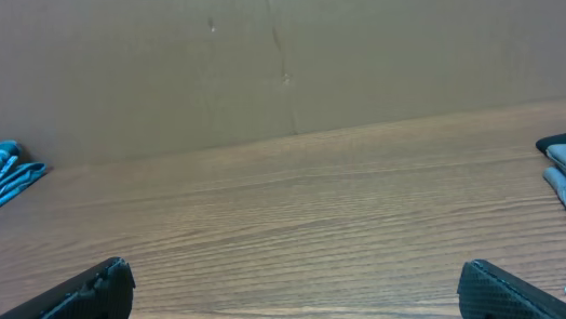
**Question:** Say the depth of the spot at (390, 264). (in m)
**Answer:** 0.327

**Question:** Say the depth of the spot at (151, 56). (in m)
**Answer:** 0.606

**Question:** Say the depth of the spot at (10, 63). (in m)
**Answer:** 0.648

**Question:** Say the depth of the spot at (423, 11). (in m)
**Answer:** 0.510

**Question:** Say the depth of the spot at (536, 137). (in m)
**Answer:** 0.455

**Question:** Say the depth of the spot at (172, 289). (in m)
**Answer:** 0.366

